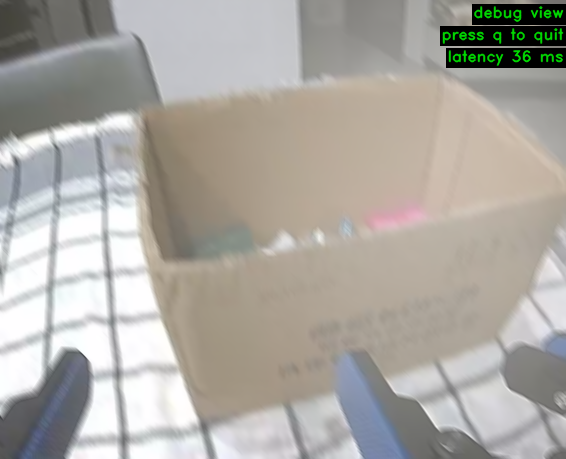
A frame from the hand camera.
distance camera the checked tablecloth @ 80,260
36.4cm

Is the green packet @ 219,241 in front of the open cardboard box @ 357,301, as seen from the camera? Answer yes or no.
No

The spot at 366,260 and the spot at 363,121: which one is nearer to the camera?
The spot at 366,260

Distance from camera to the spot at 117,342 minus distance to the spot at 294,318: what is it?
10.8cm

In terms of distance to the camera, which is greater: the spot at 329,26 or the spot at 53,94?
The spot at 329,26

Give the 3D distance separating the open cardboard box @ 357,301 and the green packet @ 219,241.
16.3cm

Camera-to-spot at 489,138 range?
27.0cm

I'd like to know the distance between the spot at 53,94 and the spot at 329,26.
318.5cm

